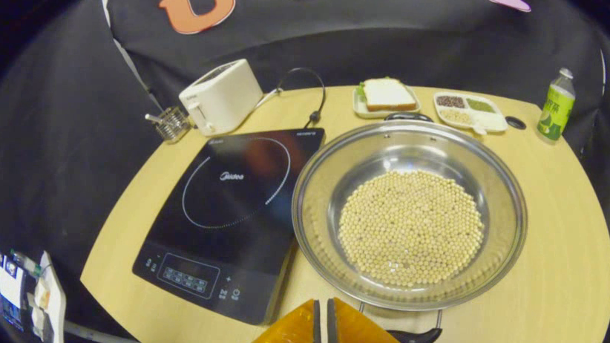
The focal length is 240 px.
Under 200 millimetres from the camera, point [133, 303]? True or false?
false
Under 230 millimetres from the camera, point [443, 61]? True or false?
false
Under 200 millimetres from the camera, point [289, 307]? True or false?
false
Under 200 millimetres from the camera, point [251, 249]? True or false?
false
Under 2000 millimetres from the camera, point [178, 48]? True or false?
true
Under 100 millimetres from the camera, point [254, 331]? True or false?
false
